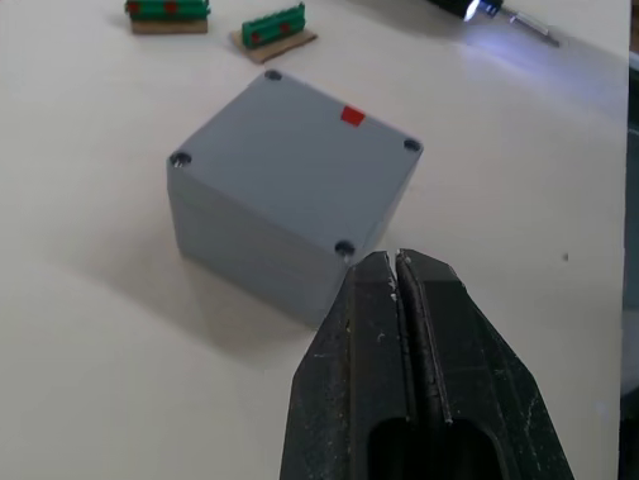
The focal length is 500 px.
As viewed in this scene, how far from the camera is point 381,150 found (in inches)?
7.71

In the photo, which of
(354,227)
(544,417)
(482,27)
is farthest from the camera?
(482,27)

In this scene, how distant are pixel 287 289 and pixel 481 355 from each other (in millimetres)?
133

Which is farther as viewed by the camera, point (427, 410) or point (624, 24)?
point (624, 24)

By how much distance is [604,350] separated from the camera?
23.7cm

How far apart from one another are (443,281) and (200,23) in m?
0.281

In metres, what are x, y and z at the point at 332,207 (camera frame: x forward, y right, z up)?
(0.174, 0.005, 0.012)

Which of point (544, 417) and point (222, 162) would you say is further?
point (222, 162)

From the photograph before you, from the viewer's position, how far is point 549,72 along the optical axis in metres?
0.361

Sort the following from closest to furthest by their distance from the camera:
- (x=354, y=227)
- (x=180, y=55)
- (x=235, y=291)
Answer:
(x=354, y=227) < (x=235, y=291) < (x=180, y=55)

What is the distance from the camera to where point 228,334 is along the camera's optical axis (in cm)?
20.6

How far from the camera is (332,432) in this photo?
0.192ft

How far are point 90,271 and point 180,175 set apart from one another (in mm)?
67

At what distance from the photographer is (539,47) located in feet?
1.237

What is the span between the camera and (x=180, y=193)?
0.181 metres

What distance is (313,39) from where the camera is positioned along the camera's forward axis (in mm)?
319

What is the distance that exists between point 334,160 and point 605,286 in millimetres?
175

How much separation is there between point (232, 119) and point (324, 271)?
6.9 cm

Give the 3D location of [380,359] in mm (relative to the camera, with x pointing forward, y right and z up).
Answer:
(64, 8, -15)

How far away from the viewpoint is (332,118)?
0.659 feet

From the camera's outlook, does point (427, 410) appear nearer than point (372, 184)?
Yes

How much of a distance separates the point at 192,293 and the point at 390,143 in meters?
0.103

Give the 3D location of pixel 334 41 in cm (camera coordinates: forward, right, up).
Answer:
(32.4, 1.0, 13.1)
